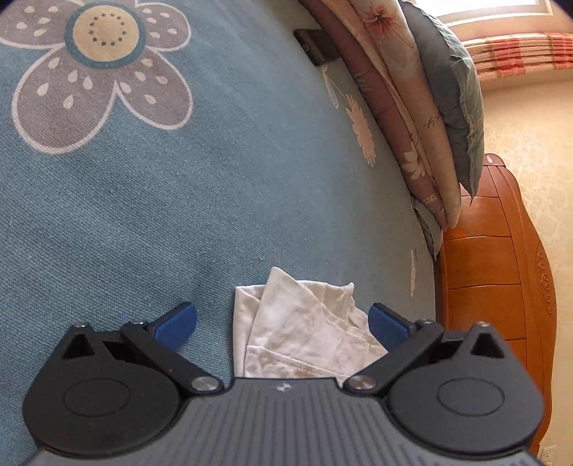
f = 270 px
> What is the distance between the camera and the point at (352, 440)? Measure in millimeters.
39 mm.
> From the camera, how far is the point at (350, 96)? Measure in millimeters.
461 mm.
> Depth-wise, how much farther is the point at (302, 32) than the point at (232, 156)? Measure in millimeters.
151 mm.
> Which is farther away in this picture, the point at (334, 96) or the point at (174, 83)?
The point at (334, 96).
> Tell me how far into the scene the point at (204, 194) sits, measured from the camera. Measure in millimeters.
158 mm.
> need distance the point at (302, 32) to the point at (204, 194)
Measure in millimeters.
360 mm.
